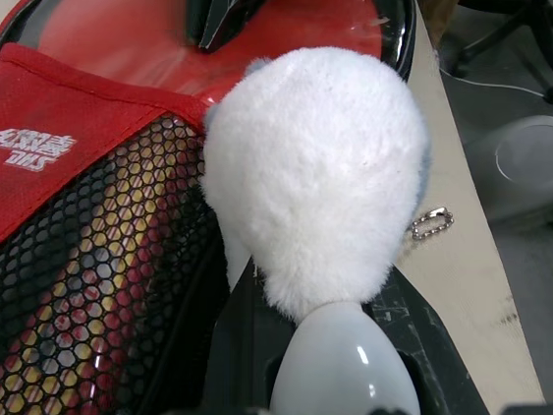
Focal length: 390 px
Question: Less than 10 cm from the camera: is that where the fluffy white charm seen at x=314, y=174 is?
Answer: yep

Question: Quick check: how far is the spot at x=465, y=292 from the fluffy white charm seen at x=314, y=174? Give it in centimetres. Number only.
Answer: 9.3

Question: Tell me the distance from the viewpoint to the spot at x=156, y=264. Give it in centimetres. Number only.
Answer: 10.4

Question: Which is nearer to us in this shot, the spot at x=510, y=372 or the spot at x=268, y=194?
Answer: spot at x=268, y=194

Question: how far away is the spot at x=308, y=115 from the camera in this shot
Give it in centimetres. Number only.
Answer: 6.5

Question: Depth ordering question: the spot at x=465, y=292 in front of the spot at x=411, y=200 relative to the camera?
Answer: nope

